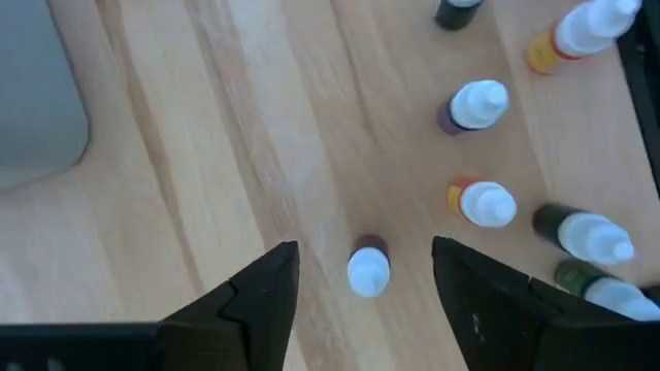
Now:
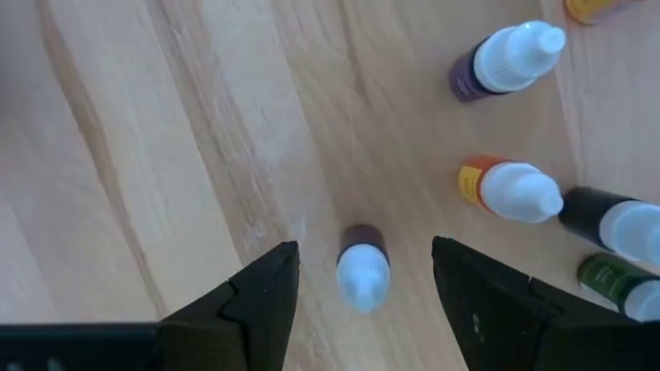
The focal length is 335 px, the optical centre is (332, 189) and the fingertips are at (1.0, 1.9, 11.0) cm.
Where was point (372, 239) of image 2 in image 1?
[375, 244]
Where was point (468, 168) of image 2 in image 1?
[453, 187]
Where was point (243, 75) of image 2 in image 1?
[277, 117]
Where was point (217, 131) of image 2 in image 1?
[254, 159]
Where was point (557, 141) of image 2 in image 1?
[528, 165]
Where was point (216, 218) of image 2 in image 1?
[251, 229]
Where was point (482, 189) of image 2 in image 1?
[461, 203]
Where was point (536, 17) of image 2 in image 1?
[504, 68]
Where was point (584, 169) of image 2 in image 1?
[552, 188]
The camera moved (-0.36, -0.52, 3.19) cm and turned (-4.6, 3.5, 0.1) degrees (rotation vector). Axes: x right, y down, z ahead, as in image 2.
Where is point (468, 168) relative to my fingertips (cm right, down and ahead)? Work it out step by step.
Same point in image 1: (453, 187)
Lens distortion: small
Corrected for the turn = (453, 187) rotated by (4.6, -3.5, -0.1) degrees = (431, 160)
Shift in x = 431 - 468 = -37 px
Pixels from centre = 431 - 332 = 99 px
Depth = (focal length * move right - pixels from centre * move ahead) / shift = (335 * (-0.36) - 99 * 3.19) / (-37) = (-120.6 - 315.81) / (-37) = -436.41 / (-37) = 11.8 cm
Right of the camera = (x - centre x) * depth / focal length = (468 - 332) * 11.8 / 335 = 4.8 cm
Down from the camera = (y - centre y) * depth / focal length = (168 - 189) * 11.8 / 335 = -0.7 cm
Offset = (right, down, depth) - fingertips = (4.8, -0.7, 11.8) - (1.0, 1.9, 11.0) = (3.8, -2.6, 0.8) cm
Between the fingers? no
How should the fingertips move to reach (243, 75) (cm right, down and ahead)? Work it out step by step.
Same point in image 1: (277, 117)
Lens distortion: small, but there's too little parallax to triangulate reliably
Depth ~ 12.7 cm
Right of the camera = (x - centre x) * depth / focal length = (243 - 332) * 12.7 / 335 = -3.4 cm
Down from the camera = (y - centre y) * depth / focal length = (75 - 189) * 12.7 / 335 = -4.3 cm
Offset = (right, down, depth) - fingertips = (-3.4, -4.3, 12.7) - (1.0, 1.9, 11.0) = (-4.4, -6.2, 1.7) cm
Between the fingers? no
